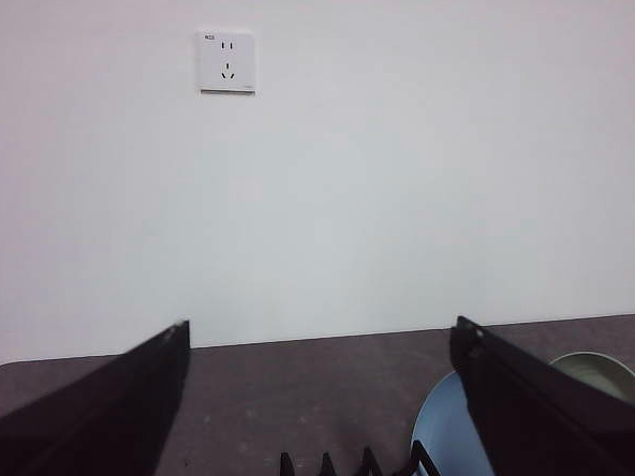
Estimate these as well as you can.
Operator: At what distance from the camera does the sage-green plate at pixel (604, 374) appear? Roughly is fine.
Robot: 63 centimetres
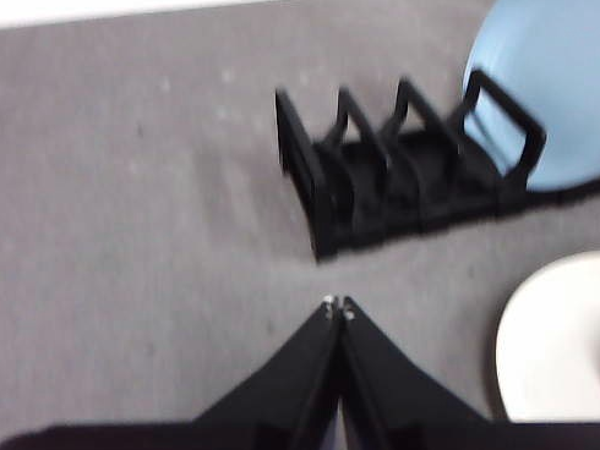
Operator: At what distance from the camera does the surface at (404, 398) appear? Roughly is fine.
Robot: 8 centimetres
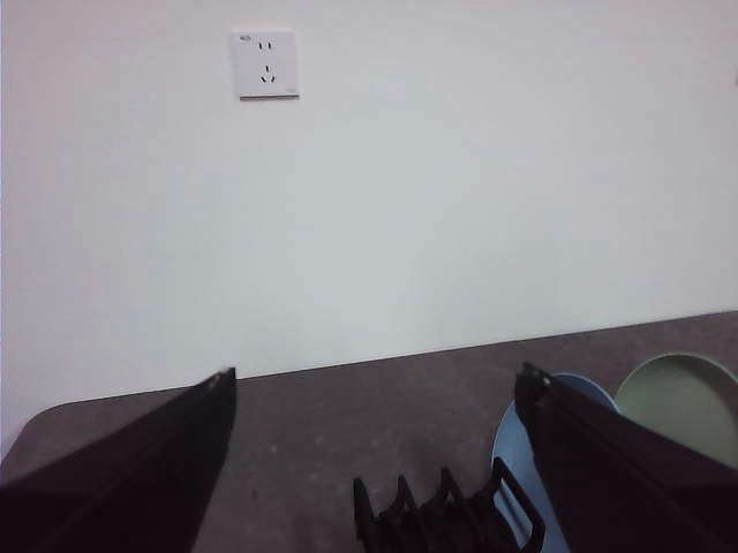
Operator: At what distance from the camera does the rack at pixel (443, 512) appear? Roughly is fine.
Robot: 60 centimetres
